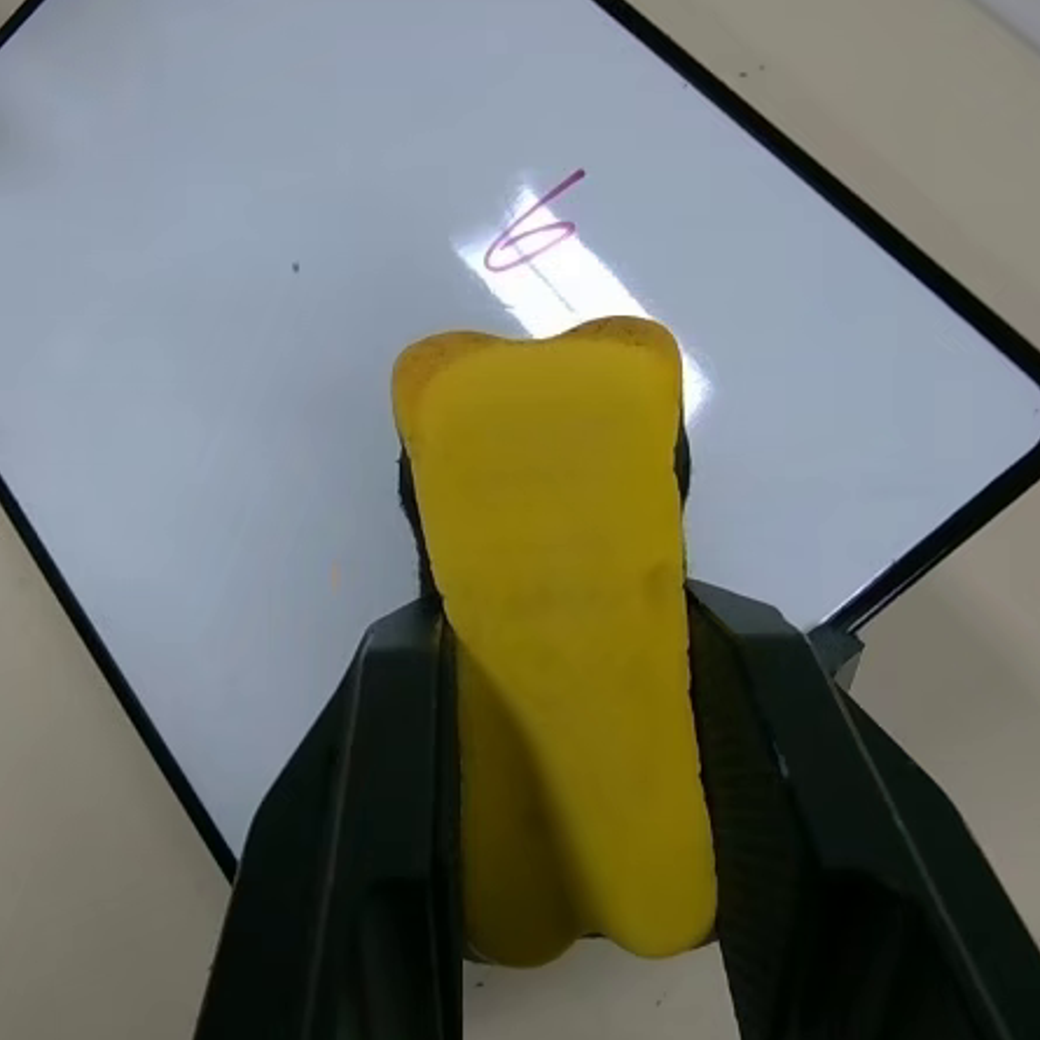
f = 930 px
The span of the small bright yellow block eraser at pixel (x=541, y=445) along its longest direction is 57 millimeters.
